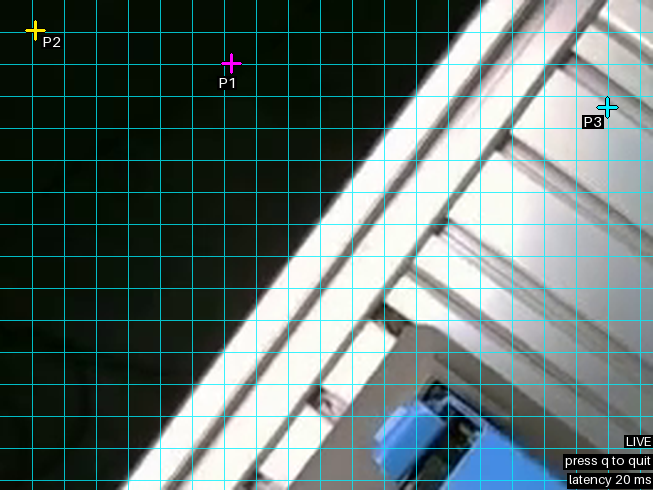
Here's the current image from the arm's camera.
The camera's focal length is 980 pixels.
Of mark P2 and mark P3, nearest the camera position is mark P3.
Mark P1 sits 1.27 metres from the camera.
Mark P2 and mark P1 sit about 0.25 metres from each other.
